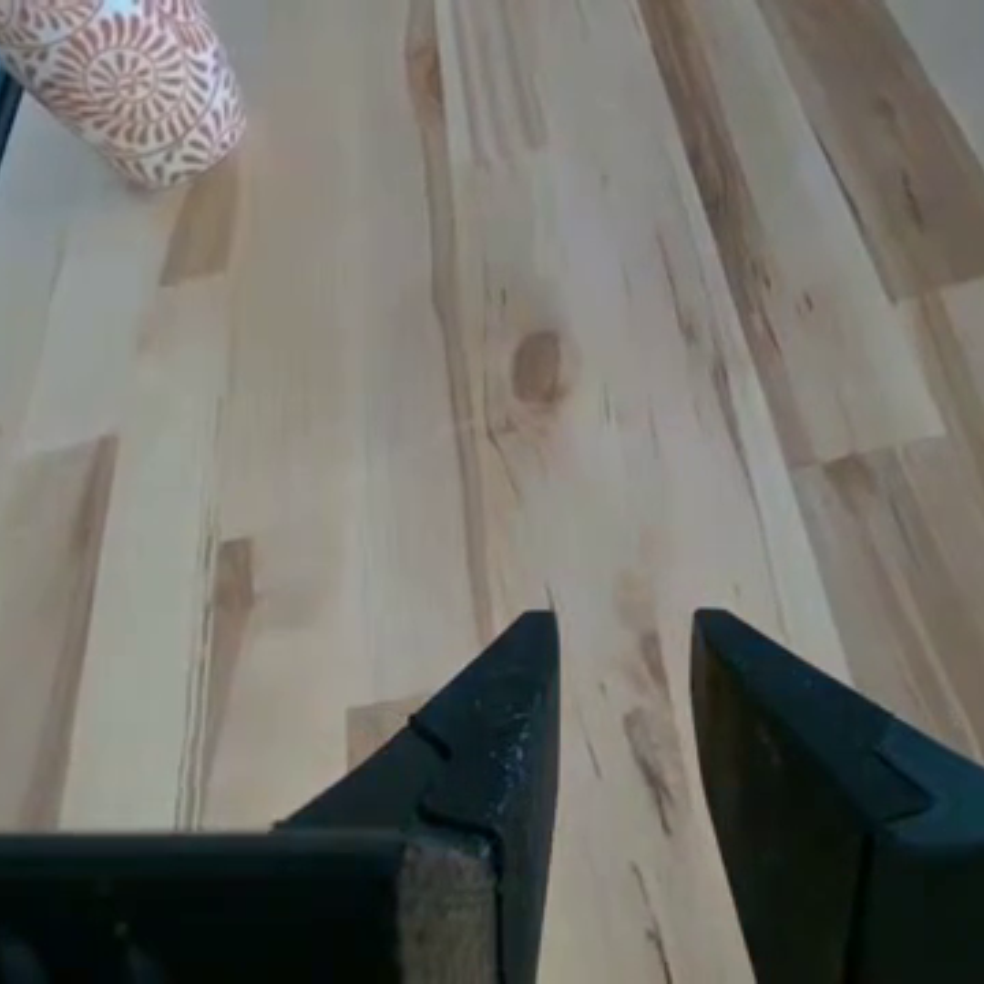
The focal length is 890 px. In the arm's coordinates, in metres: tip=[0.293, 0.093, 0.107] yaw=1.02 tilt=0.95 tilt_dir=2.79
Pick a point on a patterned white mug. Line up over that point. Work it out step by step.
Patterned white mug: pixel (121, 64)
Going straight down, the gripper lands at: (727, 837)
Offset right in the image ≈ -0.197 m
Offset up in the image ≈ 0.282 m
Image right, in the arm's axes = (cos(yaw), sin(yaw)) = (cos(1.02), sin(1.02)) = (0.523, 0.852)
Image up, in the arm's axes = (-sin(yaw), cos(yaw)) = (-0.852, 0.523)
Move = offset right × image right + offset up × image up = -0.197 × (0.523, 0.852) + 0.282 × (-0.852, 0.523) = (-0.343, -0.020) m
Goal = tip + move = (0.293, 0.093) + (-0.343, -0.020) = (-0.050, 0.073) m
Length of the move = √((-0.343)² + (-0.020)²) = 0.344 m
Lined up already (within 0.02 m)? 0.344 ≥ 0.02, so no
